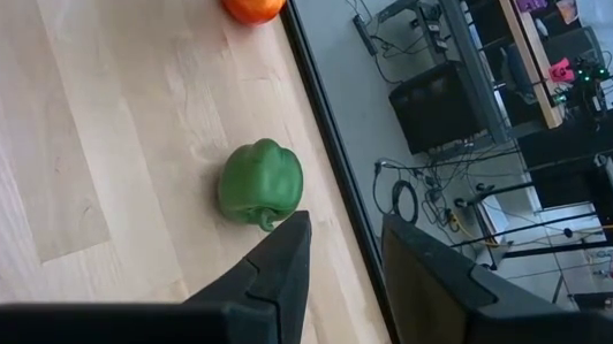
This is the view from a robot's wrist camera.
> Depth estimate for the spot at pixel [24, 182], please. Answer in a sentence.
Looking through the camera, the spot at pixel [24, 182] is about 0.27 m away.
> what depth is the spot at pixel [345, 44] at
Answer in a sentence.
The spot at pixel [345, 44] lies at roughly 2.30 m from the camera.
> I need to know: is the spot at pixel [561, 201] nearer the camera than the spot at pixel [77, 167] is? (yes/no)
No
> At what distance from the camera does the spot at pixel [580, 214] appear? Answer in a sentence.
Seen from the camera, the spot at pixel [580, 214] lies at a depth of 3.10 m.
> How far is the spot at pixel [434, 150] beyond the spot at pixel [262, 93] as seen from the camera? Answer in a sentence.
Relative to the camera, the spot at pixel [434, 150] is deeper than the spot at pixel [262, 93] by 2.09 m.
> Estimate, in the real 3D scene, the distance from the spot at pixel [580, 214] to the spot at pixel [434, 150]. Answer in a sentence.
As the crow flies, the spot at pixel [580, 214] to the spot at pixel [434, 150] is 1.62 m.
